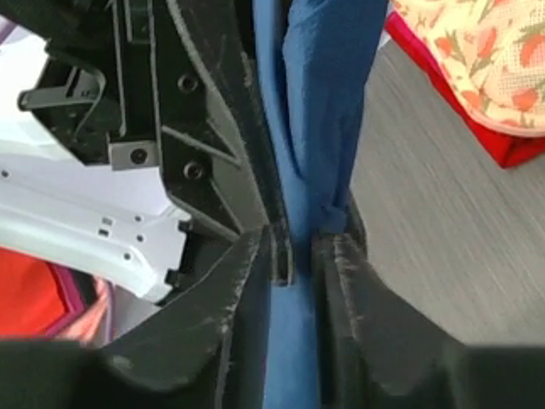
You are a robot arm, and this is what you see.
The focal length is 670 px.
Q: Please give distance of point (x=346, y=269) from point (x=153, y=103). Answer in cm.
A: 14.5 cm
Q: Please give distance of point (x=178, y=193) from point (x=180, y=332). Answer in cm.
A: 13.4 cm
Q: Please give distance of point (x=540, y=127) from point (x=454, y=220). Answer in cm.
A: 11.2 cm
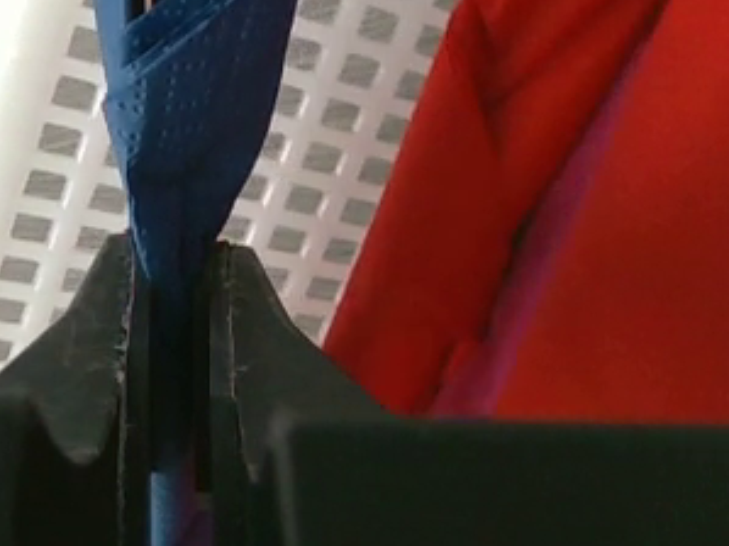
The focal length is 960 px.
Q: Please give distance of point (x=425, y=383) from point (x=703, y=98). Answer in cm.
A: 7.6 cm
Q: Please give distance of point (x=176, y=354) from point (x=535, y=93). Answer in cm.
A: 8.2 cm
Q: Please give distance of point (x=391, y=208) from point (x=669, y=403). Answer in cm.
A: 5.7 cm
